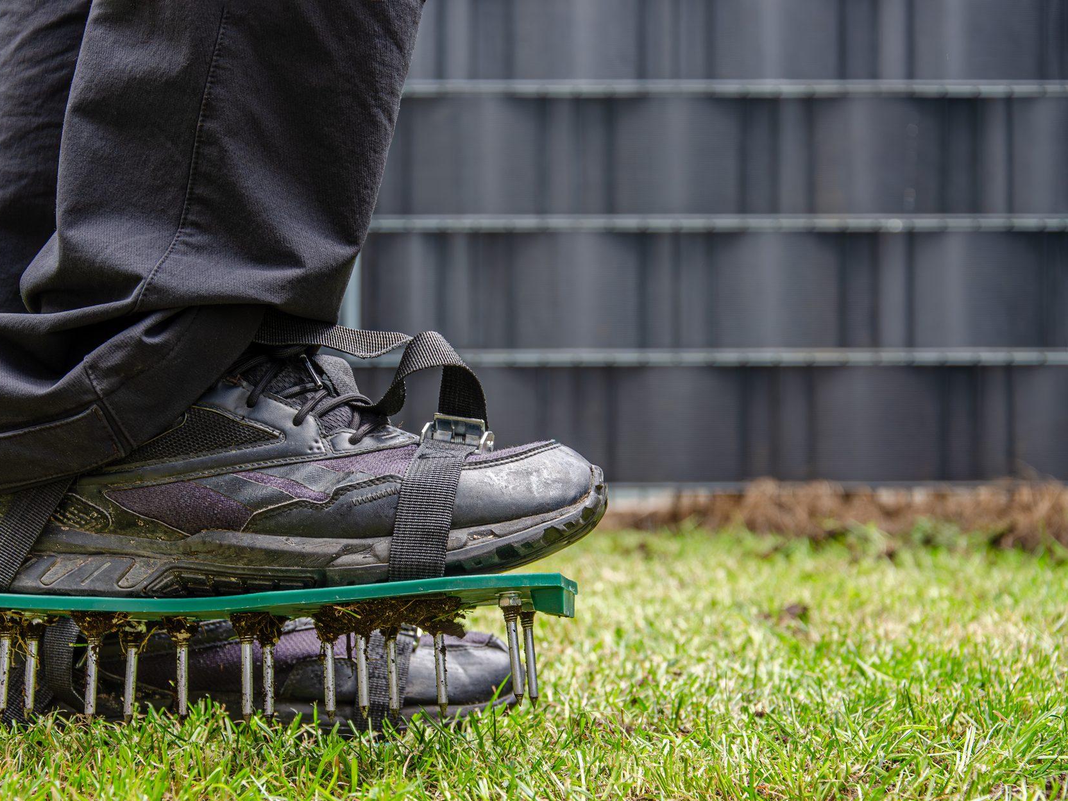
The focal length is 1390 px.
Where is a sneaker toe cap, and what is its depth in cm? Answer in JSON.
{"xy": [523, 483], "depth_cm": 62.8}
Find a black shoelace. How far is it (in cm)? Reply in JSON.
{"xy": [307, 390], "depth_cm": 67.3}
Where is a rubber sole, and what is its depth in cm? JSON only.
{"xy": [256, 556], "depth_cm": 63.2}
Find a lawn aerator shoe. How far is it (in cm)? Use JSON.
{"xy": [269, 549], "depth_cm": 63.1}
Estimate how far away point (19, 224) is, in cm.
69.9
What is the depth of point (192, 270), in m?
0.617
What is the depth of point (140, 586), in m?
0.631
